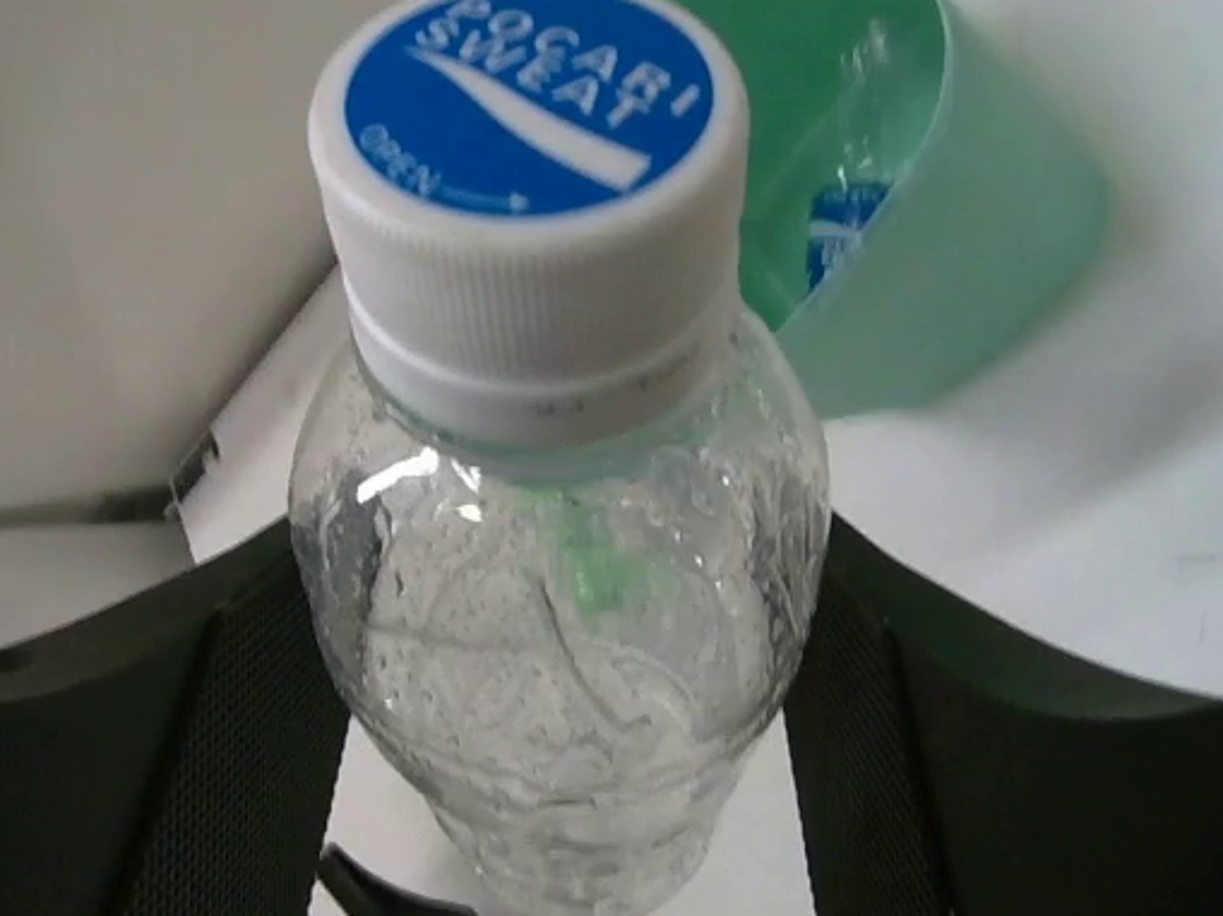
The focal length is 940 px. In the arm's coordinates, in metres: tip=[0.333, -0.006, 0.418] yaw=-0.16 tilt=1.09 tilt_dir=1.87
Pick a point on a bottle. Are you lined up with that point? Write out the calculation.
Bottle: at (561, 513)
Going straight down, the gripper lands at: (1133, 439)
Error right in the picture ≈ 0.040 m, after correcting for the viewing angle (in raw pixels, the point is left of the landing spot)
Error up in the picture ≈ 0.002 m
Picture right, in the arm's axes = (cos(yaw), sin(yaw)) = (cos(-0.16), sin(-0.16)) = (0.987, -0.159)
Picture up, in the arm's axes = (-sin(yaw), cos(yaw)) = (0.159, 0.987)
Move = error right × picture right + error up × picture up = 0.040 × (0.987, -0.159) + 0.002 × (0.159, 0.987) = (0.040, -0.004) m
Target = tip + move = (0.333, -0.006) + (0.040, -0.004) = (0.373, -0.010) m
Distance to move = √(0.040² + (-0.004)²) = 0.040 m
Lined up (within 0.02 m)? 0.040 ≥ 0.02, so no
